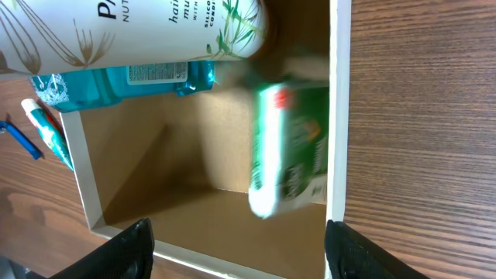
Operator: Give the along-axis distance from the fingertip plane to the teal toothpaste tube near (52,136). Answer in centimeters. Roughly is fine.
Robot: 24 centimeters
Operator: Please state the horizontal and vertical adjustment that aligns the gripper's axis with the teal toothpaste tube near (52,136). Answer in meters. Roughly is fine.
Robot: 0.27 meters to the left / 0.07 meters down
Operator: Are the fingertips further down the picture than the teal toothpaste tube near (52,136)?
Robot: yes
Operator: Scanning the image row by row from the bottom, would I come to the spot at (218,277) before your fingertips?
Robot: yes
